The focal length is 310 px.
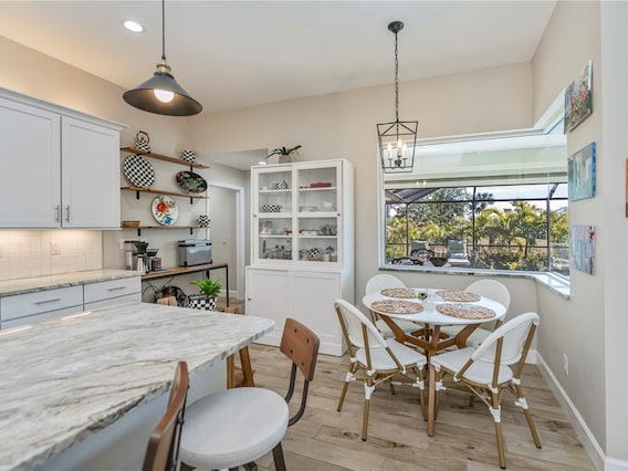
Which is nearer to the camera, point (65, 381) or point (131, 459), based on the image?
point (65, 381)

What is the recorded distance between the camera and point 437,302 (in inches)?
99.4

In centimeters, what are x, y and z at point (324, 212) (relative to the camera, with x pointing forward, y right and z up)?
(351, 13, 26)

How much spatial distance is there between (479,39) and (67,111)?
12.1ft

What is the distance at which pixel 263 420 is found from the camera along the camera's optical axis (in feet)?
3.65

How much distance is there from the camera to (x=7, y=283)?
2614mm

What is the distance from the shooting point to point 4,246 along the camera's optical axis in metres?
2.76

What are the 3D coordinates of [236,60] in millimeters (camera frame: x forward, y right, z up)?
(3115, -764, 1740)

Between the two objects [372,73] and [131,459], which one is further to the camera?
[372,73]

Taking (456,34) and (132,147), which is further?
(132,147)

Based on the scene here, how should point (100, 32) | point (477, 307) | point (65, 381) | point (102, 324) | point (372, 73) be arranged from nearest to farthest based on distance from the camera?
point (65, 381)
point (102, 324)
point (477, 307)
point (100, 32)
point (372, 73)

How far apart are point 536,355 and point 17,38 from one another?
18.2 feet

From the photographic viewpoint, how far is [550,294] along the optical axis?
2558 mm

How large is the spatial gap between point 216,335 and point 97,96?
3.47 m

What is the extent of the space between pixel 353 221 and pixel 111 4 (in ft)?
9.23

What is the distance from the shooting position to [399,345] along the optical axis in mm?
2306

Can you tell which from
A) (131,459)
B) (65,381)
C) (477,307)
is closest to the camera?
(65,381)

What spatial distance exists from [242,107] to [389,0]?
2516mm

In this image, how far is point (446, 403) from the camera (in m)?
2.33

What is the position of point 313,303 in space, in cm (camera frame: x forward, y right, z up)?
(339, 0, -74)

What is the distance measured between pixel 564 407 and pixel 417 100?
308cm

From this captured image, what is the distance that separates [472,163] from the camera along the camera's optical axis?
367 cm

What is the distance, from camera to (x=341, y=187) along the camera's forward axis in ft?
11.1
